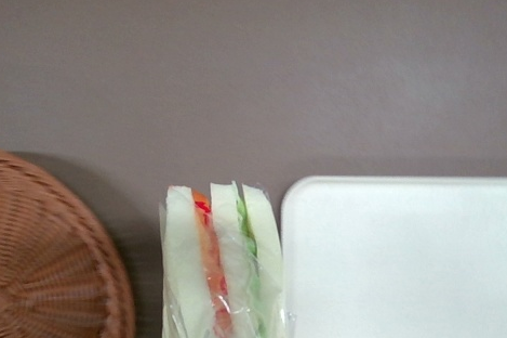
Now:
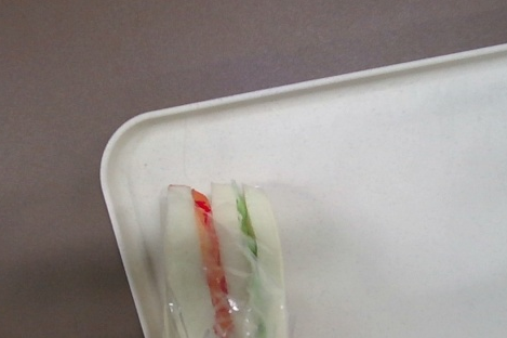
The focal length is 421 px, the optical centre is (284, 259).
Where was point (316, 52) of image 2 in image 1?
[407, 162]
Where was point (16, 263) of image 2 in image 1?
hidden
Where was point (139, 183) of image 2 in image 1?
[299, 211]
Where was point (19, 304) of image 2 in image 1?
hidden
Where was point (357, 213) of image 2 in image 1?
[410, 250]
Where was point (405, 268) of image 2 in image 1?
[429, 284]
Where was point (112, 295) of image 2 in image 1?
hidden
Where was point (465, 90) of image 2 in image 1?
[479, 196]
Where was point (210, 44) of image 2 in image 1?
[353, 147]
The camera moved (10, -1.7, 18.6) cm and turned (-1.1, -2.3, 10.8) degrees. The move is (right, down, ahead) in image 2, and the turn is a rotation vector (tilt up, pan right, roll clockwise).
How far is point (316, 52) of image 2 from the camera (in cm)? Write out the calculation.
Same point in image 1: (407, 162)
Lens distortion: small
Without the rotation = (407, 162) rotated by (1.1, 2.3, -10.8) degrees = (405, 129)
Disparity in x = 405 - 316 = 89 px
Pixels from centre = 405 - 284 = 121 px
Depth = (focal length × move right - pixels from centre × move ahead) / disparity = (421 × 10 - 121 × 18.6) / 89 = (4210 - 2250.6) / 89 = 1959.4 / 89 = 22.0 cm
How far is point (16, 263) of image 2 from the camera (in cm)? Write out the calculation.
Same point in image 1: hidden, so can't triangulate
Depth by eye ≈ 23.8 cm
